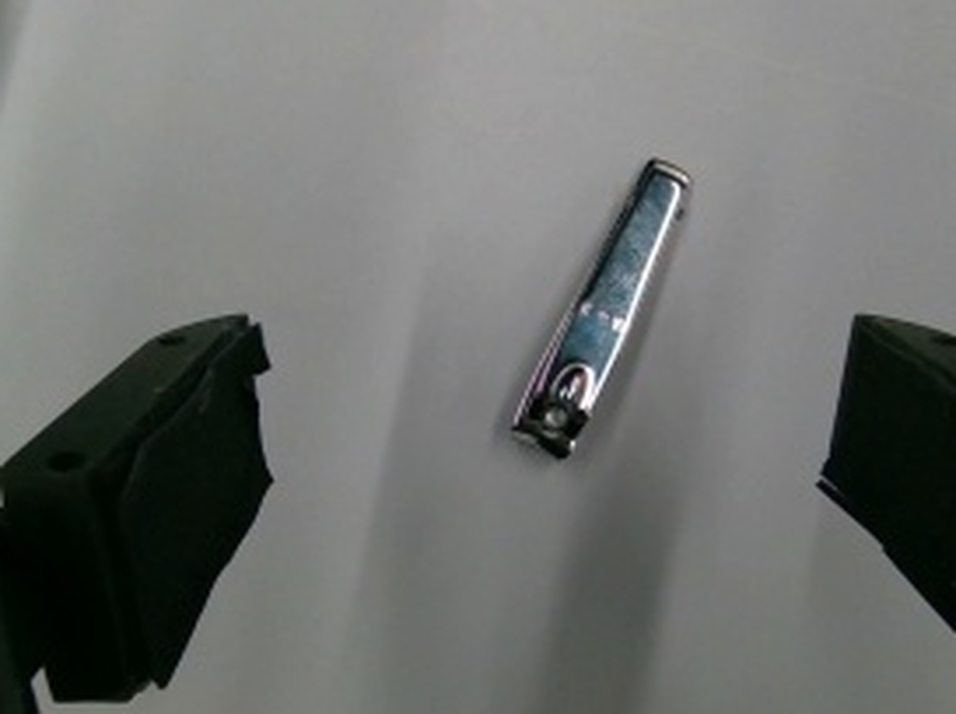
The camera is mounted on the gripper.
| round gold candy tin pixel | round gold candy tin not visible |
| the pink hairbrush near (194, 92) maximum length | pink hairbrush not visible |
